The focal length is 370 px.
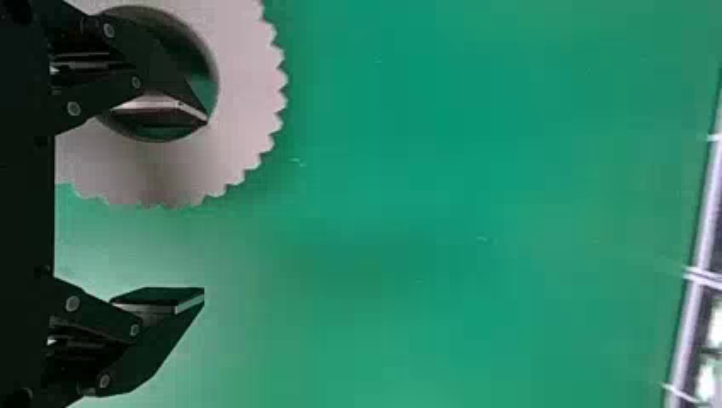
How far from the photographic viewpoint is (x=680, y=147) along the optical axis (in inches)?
15.28

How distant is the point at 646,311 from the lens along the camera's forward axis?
0.43 m

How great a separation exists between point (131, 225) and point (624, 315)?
49.4 cm

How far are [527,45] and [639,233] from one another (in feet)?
0.81

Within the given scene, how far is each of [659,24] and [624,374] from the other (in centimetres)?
38.5

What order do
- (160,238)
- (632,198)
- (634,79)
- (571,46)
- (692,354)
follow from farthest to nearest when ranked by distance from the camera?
(692,354)
(632,198)
(634,79)
(571,46)
(160,238)

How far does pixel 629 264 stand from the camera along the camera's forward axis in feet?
1.29

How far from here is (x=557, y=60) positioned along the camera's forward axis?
302mm

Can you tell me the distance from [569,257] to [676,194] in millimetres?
171

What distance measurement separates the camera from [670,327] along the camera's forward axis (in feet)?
1.50

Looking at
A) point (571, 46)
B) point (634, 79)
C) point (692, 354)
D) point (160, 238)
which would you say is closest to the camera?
point (160, 238)

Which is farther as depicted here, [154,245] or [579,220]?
[579,220]

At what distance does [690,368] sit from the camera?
0.46m

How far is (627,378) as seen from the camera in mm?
440

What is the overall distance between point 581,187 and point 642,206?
0.338 feet

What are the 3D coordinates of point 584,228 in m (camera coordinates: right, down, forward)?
(0.214, 0.021, 0.352)

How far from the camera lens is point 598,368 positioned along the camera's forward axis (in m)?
0.41

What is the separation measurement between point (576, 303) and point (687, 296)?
203 millimetres

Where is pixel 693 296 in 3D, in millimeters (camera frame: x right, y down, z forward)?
(404, 109, 444)

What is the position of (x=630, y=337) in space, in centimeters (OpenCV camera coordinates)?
(31.2, 15.2, 42.4)

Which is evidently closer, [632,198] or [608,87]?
[608,87]

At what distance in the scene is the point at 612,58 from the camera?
0.32 m

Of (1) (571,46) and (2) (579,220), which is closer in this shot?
(1) (571,46)
